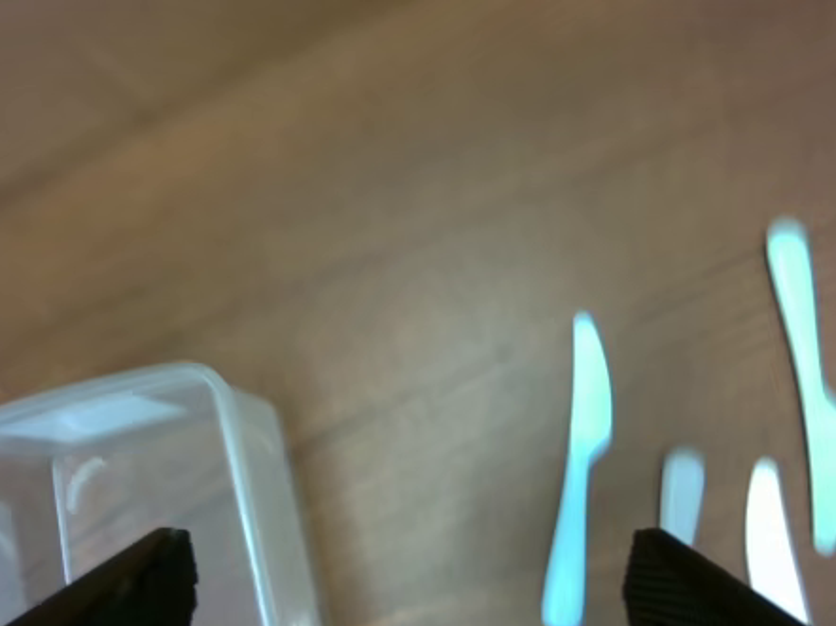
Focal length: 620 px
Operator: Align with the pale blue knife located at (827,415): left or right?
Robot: Right.
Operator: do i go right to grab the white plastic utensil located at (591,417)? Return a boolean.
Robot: True
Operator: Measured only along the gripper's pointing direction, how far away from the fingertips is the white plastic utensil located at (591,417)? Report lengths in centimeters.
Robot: 22.9 cm.
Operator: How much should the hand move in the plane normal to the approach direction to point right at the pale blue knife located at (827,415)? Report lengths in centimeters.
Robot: Right by 22.8 cm / down by 10.2 cm.
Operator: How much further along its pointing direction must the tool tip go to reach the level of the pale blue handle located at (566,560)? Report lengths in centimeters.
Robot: 18.6 cm.
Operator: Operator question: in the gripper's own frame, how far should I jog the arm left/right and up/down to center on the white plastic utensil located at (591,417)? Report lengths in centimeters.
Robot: Right by 10.8 cm / down by 11.5 cm.
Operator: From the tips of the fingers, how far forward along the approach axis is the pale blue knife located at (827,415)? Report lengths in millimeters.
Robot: 210 mm.
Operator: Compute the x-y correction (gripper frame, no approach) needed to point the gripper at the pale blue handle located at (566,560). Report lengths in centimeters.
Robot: Right by 9.1 cm / down by 18.2 cm.
